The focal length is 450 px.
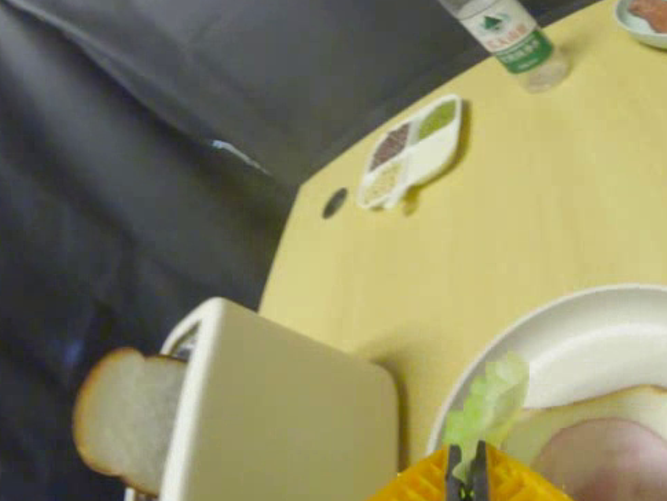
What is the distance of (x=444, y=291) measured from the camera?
36.7 cm

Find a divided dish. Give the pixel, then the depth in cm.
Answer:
(409, 153), 54.4 cm

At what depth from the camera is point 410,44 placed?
732mm

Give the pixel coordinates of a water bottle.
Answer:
(491,15)

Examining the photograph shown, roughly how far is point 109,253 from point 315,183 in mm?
419

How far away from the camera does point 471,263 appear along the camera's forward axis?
360mm

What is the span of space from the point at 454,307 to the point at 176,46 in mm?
808

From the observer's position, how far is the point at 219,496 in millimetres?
197

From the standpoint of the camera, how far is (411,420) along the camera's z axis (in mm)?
312

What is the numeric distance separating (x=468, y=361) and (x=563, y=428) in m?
0.113

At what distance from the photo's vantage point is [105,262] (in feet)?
2.516

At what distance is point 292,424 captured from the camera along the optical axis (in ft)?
0.830

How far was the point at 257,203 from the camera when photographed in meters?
0.948

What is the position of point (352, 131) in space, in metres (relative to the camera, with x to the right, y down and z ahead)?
(0.028, -0.272, 0.881)

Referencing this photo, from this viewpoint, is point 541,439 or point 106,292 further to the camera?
point 106,292

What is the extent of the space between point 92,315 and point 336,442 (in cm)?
64.9

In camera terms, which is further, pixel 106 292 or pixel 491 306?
pixel 106 292

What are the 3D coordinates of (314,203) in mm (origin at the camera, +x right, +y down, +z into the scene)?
(-35, -91, 763)
